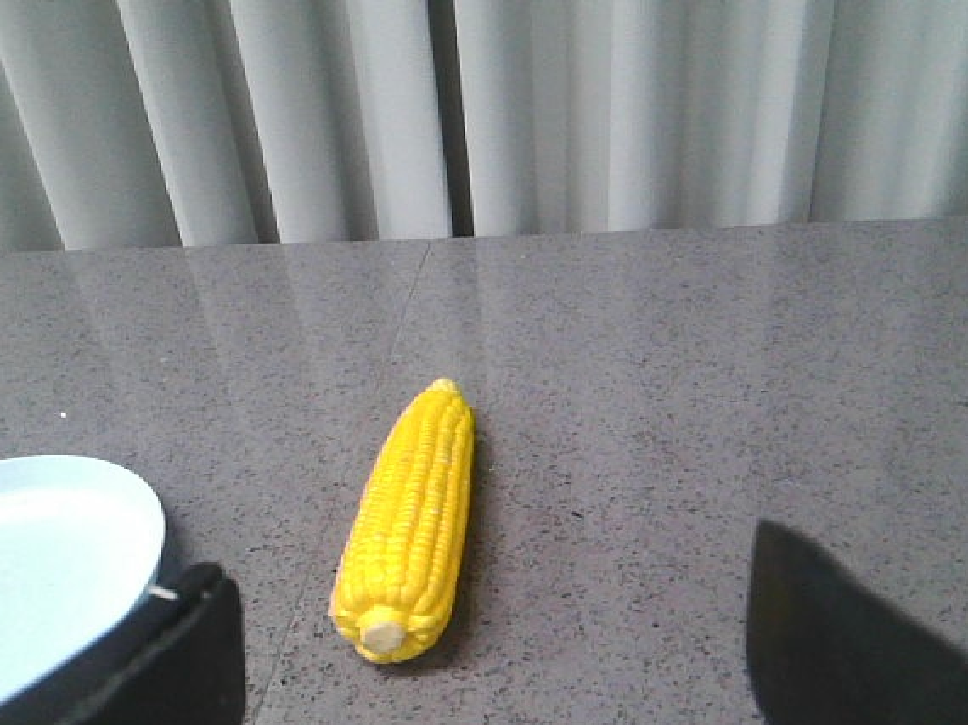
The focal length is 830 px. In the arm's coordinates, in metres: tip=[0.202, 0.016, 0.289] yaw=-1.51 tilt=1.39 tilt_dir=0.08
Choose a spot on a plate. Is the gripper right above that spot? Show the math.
Plate: at (53, 535)
Spot straight below the gripper: below the picture
Offset right in the picture ≈ -0.236 m
Offset up in the picture ≈ 0.234 m
Picture right, in the arm's axes = (cos(yaw), sin(yaw)) = (cos(-1.51), sin(-1.51)) = (0.061, -0.998)
Picture up, in the arm's axes = (-sin(yaw), cos(yaw)) = (0.998, 0.061)
Move = offset right × picture right + offset up × picture up = -0.236 × (0.061, -0.998) + 0.234 × (0.998, 0.061) = (0.219, 0.250) m
New position = tip + move = (0.202, 0.016) + (0.219, 0.250) = (0.421, 0.266) m
Distance to move = √(0.219² + 0.250²) = 0.332 m
Lined up (within 0.02 m)? 0.332 ≥ 0.02, so no
